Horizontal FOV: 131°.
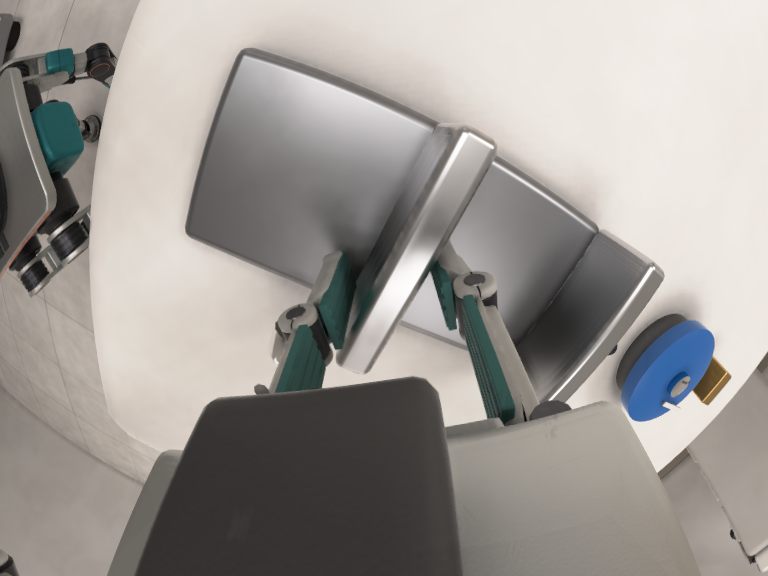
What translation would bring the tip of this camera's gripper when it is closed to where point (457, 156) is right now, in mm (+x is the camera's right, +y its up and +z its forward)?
(25, 44, -54)

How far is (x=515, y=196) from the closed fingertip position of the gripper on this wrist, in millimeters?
90

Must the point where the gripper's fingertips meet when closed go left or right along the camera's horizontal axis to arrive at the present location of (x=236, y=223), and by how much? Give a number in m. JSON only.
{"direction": "left", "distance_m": 0.094}

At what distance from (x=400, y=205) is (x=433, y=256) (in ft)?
0.130

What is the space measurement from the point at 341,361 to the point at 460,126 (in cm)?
12.1

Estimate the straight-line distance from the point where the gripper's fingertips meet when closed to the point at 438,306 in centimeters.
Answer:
6.0

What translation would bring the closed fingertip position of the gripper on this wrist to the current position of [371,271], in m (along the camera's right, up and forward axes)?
(-0.009, 0.002, -0.006)

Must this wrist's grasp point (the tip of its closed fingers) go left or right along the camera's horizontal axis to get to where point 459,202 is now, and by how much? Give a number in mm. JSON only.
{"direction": "right", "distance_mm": 27}

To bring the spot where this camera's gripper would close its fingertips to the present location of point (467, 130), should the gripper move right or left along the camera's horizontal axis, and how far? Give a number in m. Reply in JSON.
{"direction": "right", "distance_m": 0.029}

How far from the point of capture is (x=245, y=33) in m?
0.154

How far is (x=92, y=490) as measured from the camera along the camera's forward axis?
5.005ft

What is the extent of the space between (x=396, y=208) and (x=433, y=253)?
0.046m

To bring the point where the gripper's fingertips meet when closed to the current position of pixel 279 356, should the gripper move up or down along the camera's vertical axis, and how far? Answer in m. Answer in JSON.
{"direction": "down", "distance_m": 0.046}

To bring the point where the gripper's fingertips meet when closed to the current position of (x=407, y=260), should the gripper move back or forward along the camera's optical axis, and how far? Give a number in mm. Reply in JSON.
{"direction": "back", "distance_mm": 34}

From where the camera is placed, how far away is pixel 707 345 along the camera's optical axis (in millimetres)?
220

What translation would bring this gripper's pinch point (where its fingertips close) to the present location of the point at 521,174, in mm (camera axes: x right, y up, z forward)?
(79, 61, 7)

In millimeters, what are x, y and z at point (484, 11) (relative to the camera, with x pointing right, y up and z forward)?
(61, 168, 149)

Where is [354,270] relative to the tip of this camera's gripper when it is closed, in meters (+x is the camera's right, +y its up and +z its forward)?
(-0.021, 0.005, 0.034)

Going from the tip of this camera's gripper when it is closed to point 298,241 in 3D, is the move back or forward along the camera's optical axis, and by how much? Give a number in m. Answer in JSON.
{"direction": "forward", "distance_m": 0.025}

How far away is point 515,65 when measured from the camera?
165 mm
